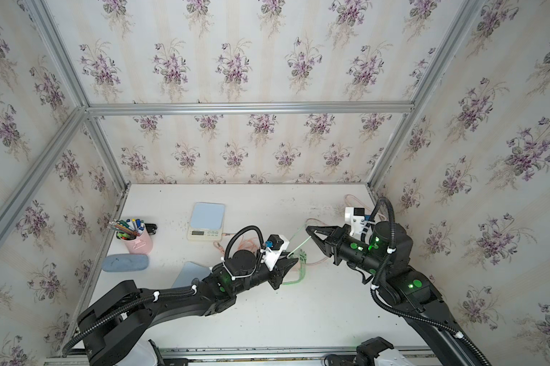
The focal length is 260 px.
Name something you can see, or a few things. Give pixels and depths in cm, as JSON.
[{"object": "aluminium enclosure frame", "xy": [411, 109], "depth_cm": 96.0}, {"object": "coloured pens", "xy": [128, 229], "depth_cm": 94.0}]
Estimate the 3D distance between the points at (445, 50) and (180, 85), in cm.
85.4
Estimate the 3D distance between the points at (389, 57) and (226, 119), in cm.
58.5
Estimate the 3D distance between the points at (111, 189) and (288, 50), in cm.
90.3
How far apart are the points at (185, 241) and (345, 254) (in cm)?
63.1
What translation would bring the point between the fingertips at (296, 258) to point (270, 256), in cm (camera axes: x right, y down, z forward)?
-8.3, -2.0, -8.2
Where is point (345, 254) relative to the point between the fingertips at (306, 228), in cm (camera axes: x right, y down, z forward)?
6.6, 5.3, -8.5
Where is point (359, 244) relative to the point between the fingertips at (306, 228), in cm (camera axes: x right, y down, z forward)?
9.3, 3.0, -9.5
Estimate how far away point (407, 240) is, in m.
0.487
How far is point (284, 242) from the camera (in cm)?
64.5
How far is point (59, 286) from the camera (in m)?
0.830
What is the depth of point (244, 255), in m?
0.610
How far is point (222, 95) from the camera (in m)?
0.956
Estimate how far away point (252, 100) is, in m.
0.971
